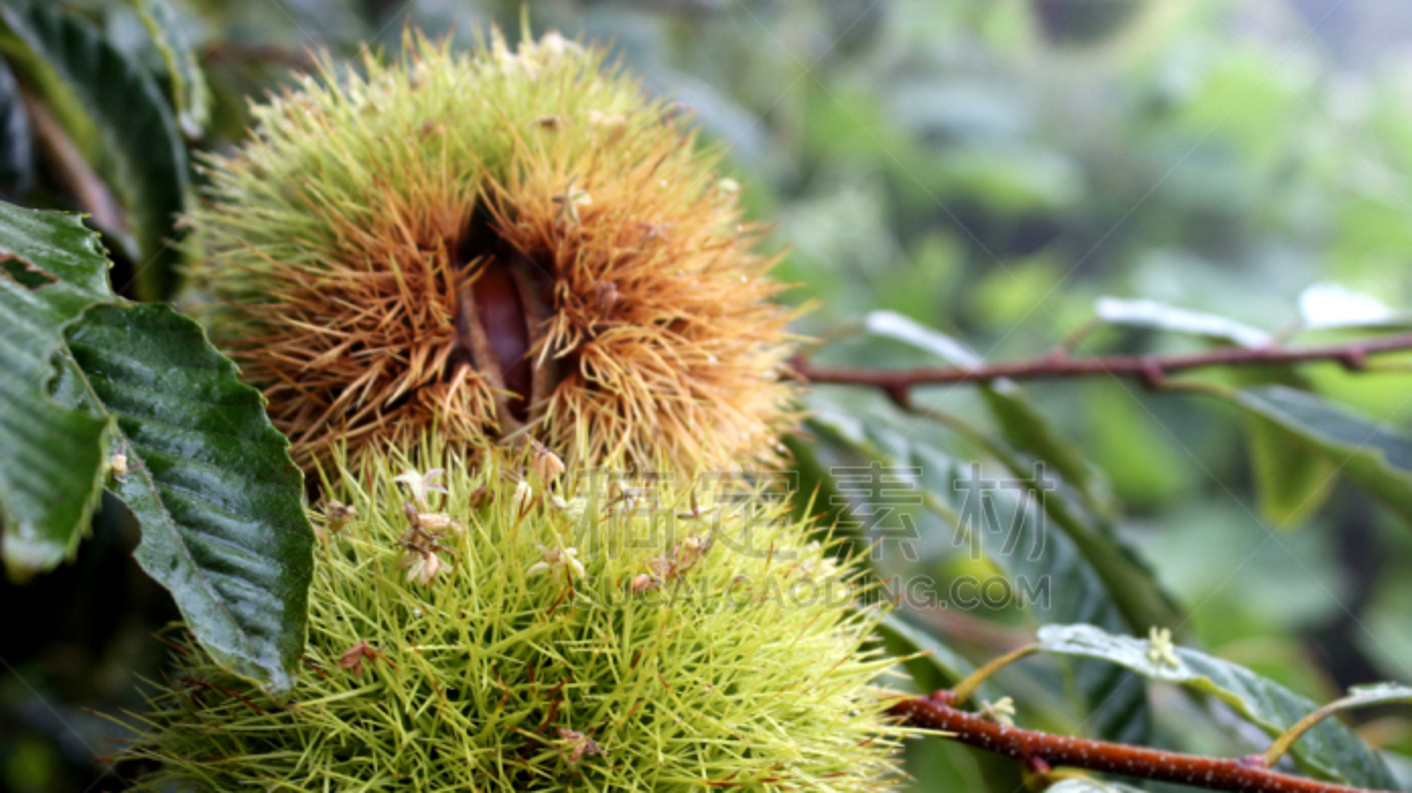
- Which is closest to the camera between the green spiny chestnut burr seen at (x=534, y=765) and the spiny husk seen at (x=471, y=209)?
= green spiny chestnut burr
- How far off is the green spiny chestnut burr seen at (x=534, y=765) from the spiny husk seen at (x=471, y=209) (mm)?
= 71
